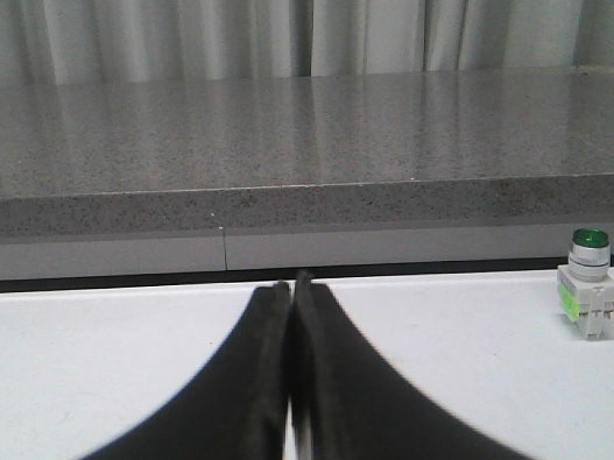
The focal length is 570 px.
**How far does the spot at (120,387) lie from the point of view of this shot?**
16.3 inches

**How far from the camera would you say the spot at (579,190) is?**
20.3 inches

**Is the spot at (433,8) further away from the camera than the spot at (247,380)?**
yes

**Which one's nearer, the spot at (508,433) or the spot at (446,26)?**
the spot at (508,433)

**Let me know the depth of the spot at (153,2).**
40.6 inches

